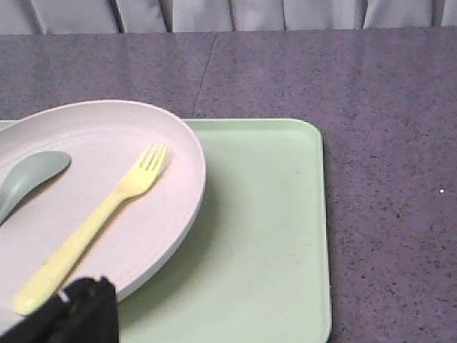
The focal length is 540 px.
Someone told to hand over the right one of the fork at (139, 180) and the grey-green spoon at (40, 167), as seen in this photo, gives the fork at (139, 180). Was that wrong? No
The gripper is over the fork at (139, 180) and must go to the grey-green spoon at (40, 167). Which way across the image should it move, left or right? Left
